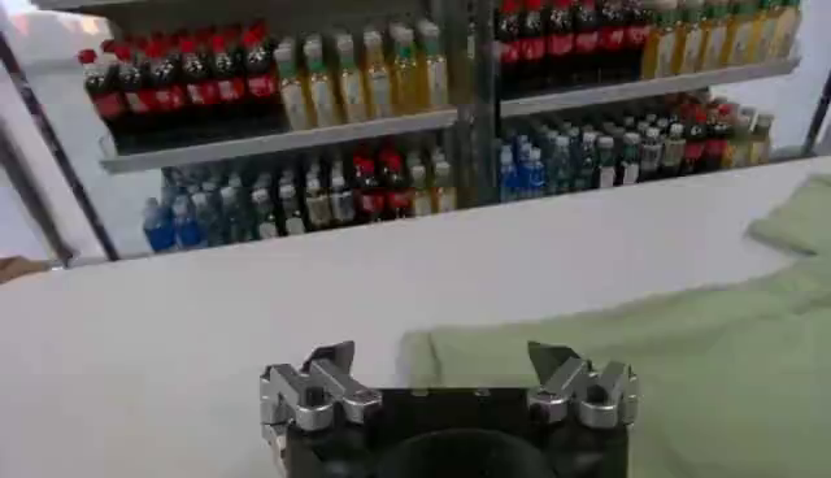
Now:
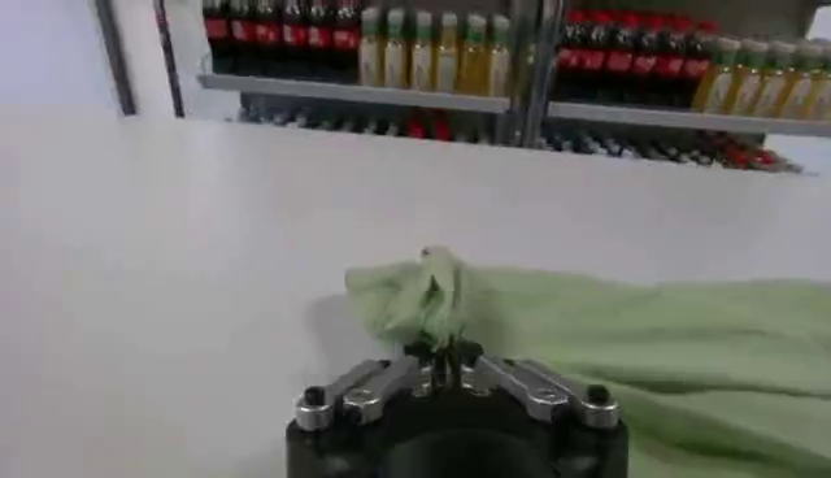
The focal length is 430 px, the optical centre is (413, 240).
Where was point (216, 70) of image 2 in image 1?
[121, 151]
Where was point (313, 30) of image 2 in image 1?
[223, 83]
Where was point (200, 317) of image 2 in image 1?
out of view
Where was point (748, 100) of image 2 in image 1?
[694, 56]
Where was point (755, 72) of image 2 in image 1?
[696, 26]
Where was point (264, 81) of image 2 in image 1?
[181, 151]
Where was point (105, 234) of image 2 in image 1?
out of view
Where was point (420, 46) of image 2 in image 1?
[347, 74]
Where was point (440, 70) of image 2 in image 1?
[375, 95]
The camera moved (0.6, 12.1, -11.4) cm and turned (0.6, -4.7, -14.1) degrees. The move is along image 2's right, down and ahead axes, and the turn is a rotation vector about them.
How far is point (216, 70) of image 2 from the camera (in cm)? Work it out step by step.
Same point in image 1: (121, 151)
Lens distortion: small
With the camera's turn undone = (121, 151) rotated by (-0.6, 4.7, 14.1) degrees = (198, 99)
Shift in y = 99 - 70 = 29 px
Pixels from centre = 99 - 240 = -141 px
Depth = (focal length × move down - pixels from centre × move ahead) / shift = (430 × 12.1 - (-141) × (-11.4)) / 29 = (5203 - 1607.4) / 29 = 3595.6 / 29 = 124.0 cm
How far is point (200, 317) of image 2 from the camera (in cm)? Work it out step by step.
Same point in image 1: out of view, so can't triangulate
Depth by eye ≈ 26.2 cm
